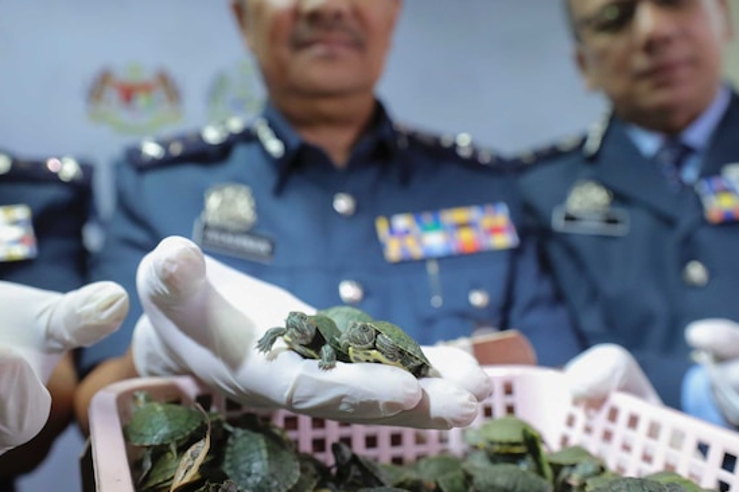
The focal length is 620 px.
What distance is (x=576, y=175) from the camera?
1202 mm

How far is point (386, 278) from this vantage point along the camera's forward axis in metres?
0.90

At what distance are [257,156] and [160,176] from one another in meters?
0.15

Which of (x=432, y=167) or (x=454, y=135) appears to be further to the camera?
(x=454, y=135)

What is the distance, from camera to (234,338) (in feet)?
1.60

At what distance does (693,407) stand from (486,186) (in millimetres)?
440

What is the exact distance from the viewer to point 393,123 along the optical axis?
40.6 inches

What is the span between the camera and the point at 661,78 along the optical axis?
1.14 meters

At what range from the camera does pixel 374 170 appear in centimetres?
98

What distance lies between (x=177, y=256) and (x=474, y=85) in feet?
4.04

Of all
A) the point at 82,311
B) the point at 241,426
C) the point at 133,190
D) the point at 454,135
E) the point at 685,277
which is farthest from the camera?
the point at 454,135

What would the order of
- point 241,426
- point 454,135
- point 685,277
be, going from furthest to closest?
point 454,135 → point 685,277 → point 241,426

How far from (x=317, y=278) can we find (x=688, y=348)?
2.05ft

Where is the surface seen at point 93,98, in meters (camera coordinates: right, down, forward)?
(-0.58, -0.31, 1.25)

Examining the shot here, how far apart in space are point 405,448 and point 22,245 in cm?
49

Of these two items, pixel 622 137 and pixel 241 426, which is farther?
pixel 622 137

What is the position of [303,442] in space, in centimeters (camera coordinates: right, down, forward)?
(-7, 20, 64)

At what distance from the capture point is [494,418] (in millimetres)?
695

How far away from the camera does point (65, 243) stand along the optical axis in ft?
2.57

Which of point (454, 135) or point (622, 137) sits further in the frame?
point (454, 135)

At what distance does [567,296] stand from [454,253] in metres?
0.27

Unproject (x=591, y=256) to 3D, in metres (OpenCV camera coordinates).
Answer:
(0.39, 0.02, 1.12)

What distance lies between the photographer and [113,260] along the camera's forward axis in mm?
773
